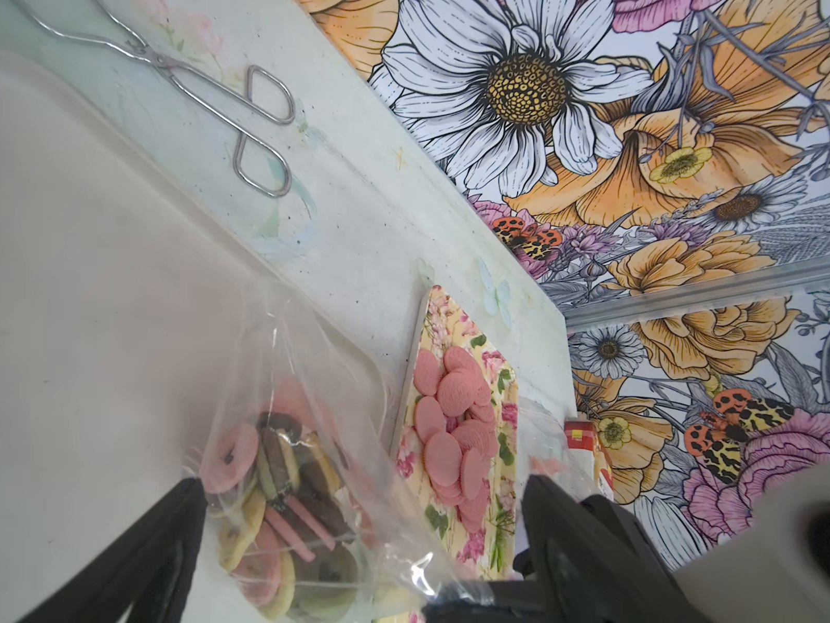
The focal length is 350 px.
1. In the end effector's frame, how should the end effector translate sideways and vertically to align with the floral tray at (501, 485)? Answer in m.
right 0.158, down 0.281
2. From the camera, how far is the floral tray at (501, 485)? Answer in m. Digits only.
0.413
